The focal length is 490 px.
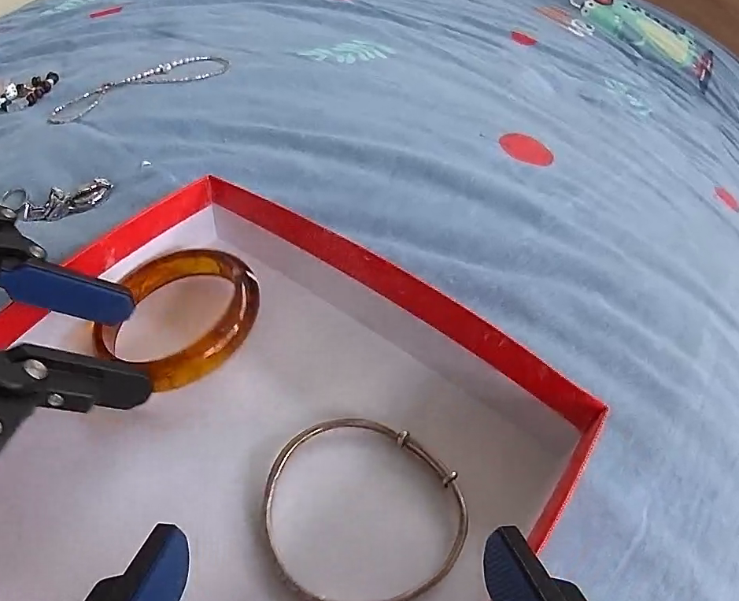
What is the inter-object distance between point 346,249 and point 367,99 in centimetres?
22.0

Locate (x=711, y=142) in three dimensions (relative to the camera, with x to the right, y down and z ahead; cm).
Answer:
(52.8, -27.9, 59.3)

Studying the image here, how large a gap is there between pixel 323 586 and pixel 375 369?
88 mm

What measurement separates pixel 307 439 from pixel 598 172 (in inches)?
13.13

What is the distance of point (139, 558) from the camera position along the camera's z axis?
0.08 metres

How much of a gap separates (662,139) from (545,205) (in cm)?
34.5

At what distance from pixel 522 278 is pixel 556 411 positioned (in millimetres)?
97

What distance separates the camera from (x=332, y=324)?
0.21 m

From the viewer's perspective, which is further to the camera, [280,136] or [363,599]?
[280,136]

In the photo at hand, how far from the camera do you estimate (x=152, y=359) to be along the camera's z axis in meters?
0.19

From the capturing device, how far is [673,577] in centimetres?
15.0

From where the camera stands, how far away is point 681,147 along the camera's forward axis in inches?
19.91

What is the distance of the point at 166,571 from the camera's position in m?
0.08

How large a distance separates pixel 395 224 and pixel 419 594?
0.600 feet

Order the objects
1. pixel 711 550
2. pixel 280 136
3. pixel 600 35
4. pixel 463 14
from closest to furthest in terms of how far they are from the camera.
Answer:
pixel 711 550
pixel 280 136
pixel 463 14
pixel 600 35

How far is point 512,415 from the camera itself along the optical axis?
176 mm

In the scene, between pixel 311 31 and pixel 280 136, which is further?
pixel 311 31

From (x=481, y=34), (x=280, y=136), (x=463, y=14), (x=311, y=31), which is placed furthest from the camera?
(x=463, y=14)

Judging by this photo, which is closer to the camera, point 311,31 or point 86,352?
point 86,352

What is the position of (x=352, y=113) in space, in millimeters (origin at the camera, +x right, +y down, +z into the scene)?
(-11, -139, 340)

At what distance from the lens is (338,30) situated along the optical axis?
47.9 centimetres

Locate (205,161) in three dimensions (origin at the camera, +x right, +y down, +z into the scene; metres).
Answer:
(-0.096, -0.088, 0.275)

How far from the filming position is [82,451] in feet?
0.51
